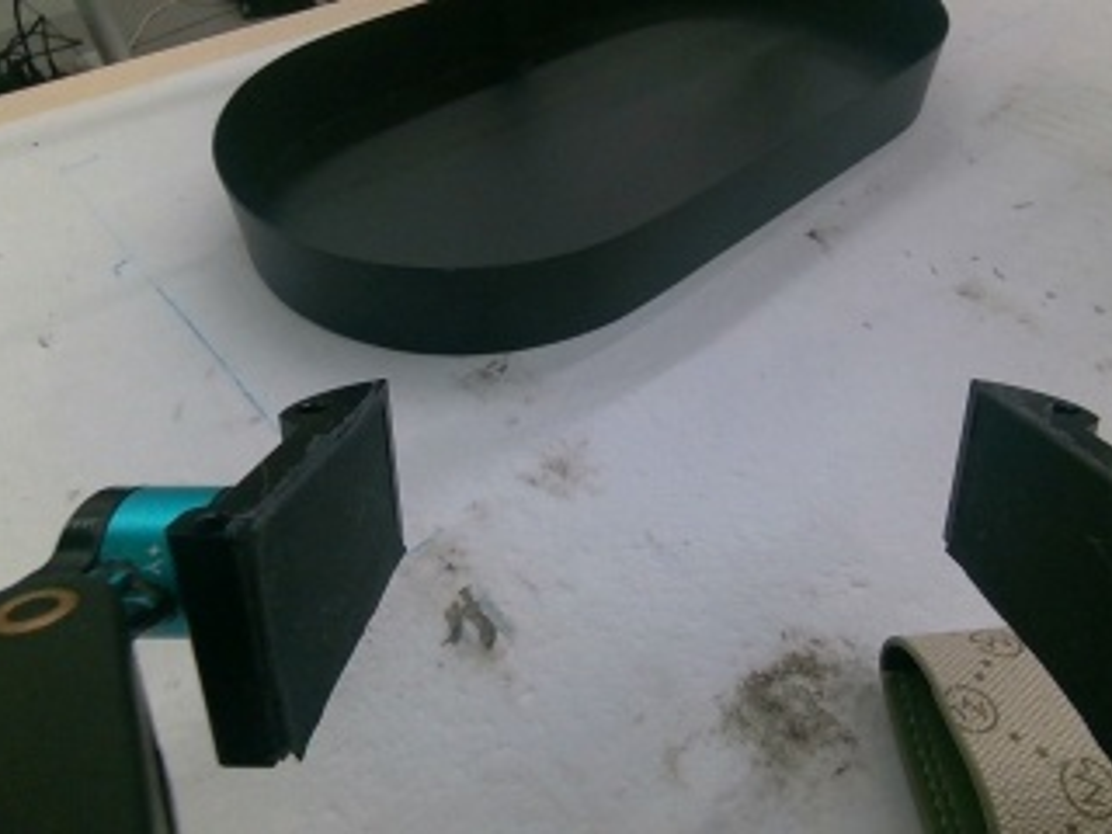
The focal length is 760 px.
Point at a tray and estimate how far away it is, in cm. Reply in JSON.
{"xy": [498, 161], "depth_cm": 27.2}
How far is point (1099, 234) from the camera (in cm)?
26.1
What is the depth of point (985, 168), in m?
0.290
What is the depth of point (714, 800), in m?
0.134
